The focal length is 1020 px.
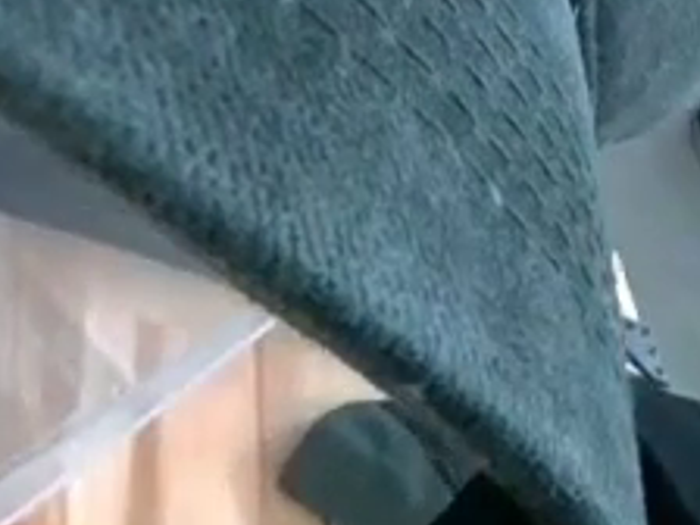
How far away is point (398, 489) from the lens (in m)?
0.540

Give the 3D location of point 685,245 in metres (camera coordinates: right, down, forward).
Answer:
(1.072, -0.056, 3.107)

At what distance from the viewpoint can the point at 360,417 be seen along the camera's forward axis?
0.570 m

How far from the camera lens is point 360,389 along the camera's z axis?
0.635 meters

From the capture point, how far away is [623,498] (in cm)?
7.7

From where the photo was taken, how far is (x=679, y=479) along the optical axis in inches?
3.06

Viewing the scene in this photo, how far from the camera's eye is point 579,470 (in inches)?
3.06

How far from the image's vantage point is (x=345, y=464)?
0.547 metres

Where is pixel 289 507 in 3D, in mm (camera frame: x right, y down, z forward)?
(-29, 130, 550)

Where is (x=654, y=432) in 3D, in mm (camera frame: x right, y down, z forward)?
(27, 15, 88)

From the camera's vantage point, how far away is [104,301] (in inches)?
22.36

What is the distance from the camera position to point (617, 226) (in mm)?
2916
